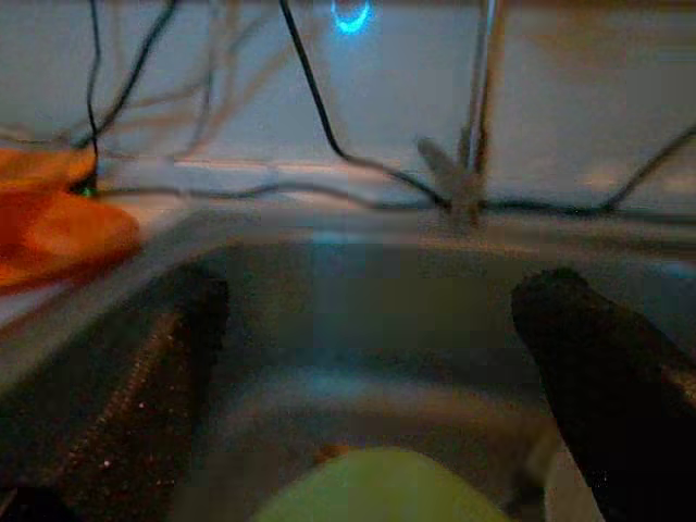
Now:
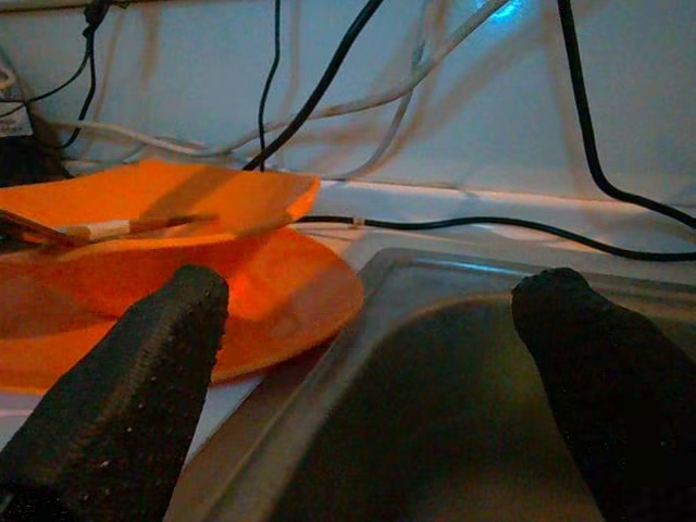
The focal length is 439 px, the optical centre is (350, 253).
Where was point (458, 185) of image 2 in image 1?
[266, 161]
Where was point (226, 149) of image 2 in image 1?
[63, 135]
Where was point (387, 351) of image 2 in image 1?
[185, 273]
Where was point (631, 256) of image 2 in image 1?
[382, 207]
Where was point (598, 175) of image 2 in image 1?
[336, 147]
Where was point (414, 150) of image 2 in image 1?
[227, 134]
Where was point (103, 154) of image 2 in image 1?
out of view
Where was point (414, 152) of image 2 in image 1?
[227, 136]
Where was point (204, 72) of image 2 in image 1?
[34, 65]
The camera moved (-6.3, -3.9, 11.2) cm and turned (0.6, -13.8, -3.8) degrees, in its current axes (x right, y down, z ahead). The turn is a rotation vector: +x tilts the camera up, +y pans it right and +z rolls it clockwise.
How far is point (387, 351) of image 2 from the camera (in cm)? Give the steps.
Match in image 1: (185, 273)
Lens distortion: small
Corrected for the turn = (185, 273) rotated by (-0.6, 13.8, 3.8) degrees = (297, 269)
Disparity in x = 297 − 387 = -90 px
Pixels from centre = 297 − 350 = -53 px
Depth = (focal length × move right − pixels from centre × move ahead) / disparity = (439 × (-6.3) − (-53) × 11.2) / (-90) = (-2765.7 − (-593.6)) / (-90) = -2172.1 / (-90) = 24.1 cm
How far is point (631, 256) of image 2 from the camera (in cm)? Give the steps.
Match in image 1: (382, 207)
Lens distortion: small
Corrected for the turn = (382, 207) rotated by (-0.6, 13.8, 3.8) degrees = (495, 215)
Disparity in x = 495 − 631 = -136 px
Pixels from centre = 495 − 350 = 145 px
Depth = (focal length × move right − pixels from centre × move ahead) / disparity = (439 × (-6.3) − 145 × 11.2) / (-136) = (-2765.7 − 1624) / (-136) = -4389.7 / (-136) = 32.3 cm
